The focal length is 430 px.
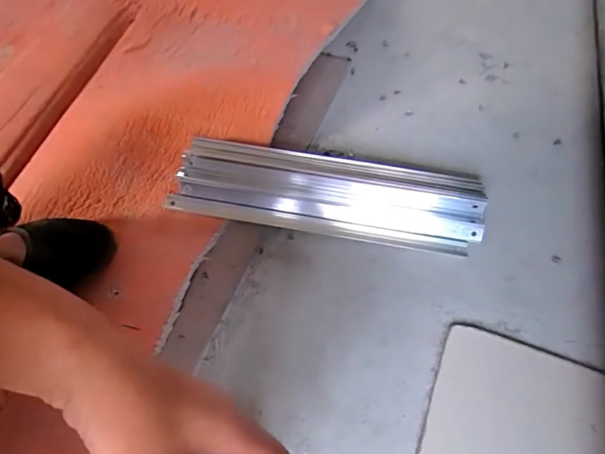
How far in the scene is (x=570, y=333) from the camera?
42.7cm

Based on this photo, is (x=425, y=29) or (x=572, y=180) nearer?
(x=572, y=180)

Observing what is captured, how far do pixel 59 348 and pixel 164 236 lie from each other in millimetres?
290

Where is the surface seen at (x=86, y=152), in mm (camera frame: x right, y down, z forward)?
(-268, -93, 531)

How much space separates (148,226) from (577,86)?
1.919ft

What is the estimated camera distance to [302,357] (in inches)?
16.60

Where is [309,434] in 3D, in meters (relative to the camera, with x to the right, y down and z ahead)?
(0.006, 0.189, 0.390)

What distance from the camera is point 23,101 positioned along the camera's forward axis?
23.85 inches

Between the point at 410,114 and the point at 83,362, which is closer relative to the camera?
the point at 83,362

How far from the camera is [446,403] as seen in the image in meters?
0.396

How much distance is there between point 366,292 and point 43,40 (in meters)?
0.648

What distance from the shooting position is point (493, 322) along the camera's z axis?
431mm

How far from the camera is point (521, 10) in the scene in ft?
2.189

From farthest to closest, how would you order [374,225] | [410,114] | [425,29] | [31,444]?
[425,29] > [410,114] > [374,225] > [31,444]

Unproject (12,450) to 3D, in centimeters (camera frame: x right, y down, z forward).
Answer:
(-25.9, 20.0, 38.1)

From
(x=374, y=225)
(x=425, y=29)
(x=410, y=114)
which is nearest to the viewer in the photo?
(x=374, y=225)

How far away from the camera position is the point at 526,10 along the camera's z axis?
0.666 m

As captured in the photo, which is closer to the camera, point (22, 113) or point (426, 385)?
point (426, 385)

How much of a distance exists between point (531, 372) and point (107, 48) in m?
0.703

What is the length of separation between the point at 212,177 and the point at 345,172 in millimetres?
156

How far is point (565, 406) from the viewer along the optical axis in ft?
1.265

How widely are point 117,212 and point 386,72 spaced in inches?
16.43

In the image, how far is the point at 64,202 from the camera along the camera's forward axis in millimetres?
506
